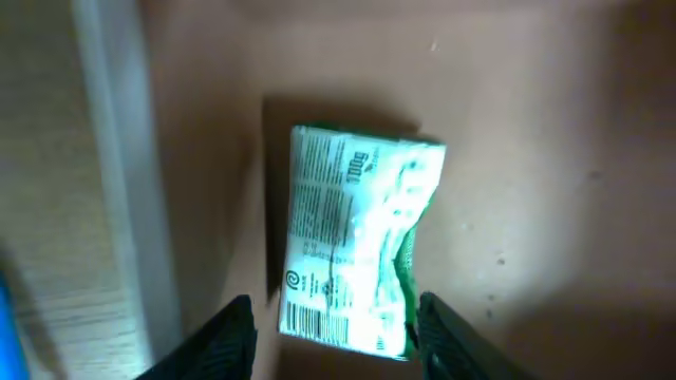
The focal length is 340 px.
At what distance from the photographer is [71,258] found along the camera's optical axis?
18.0cm

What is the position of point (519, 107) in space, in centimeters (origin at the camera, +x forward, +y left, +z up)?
(14.0, -7.4, 3.4)

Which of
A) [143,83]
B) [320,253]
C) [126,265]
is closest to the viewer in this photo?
[320,253]

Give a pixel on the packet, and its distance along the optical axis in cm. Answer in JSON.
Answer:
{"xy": [354, 248], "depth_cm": 12.4}

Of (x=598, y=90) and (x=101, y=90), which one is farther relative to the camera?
(x=101, y=90)

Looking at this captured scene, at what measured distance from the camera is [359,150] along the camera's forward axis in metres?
0.120

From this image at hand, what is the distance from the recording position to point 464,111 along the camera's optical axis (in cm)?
14.3

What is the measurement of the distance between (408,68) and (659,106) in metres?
0.100

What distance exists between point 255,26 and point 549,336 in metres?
0.193

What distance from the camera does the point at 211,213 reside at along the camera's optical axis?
0.166 m

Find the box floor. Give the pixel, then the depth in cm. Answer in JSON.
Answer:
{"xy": [528, 158], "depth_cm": 14.4}

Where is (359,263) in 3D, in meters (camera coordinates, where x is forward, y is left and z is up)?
(0.125, -0.008, -0.026)

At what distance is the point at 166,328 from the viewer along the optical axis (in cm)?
18.2

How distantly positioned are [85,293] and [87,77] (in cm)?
11.3

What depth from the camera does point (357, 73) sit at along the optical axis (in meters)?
0.145

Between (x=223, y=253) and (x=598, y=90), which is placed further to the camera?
(x=223, y=253)

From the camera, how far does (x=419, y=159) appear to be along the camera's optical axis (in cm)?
11.8

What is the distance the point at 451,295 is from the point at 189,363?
12.9 centimetres

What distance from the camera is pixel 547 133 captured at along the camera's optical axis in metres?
0.141
